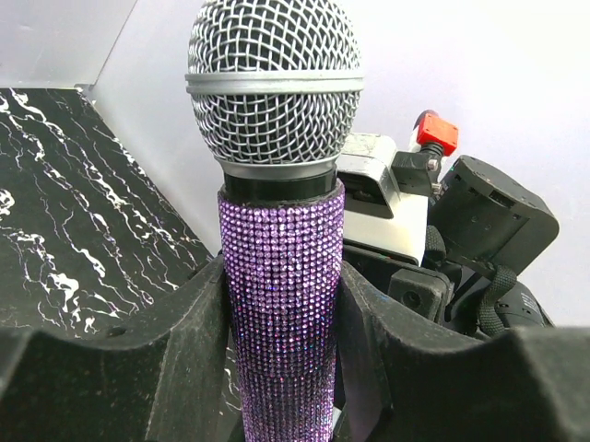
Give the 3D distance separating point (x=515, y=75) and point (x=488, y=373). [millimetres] 531
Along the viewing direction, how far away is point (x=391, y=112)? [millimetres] 518
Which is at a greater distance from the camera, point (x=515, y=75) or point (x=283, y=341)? point (x=515, y=75)
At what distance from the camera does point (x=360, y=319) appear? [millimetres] 84
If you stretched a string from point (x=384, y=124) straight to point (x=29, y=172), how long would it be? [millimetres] 542
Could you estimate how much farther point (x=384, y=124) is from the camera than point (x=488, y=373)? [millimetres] 495
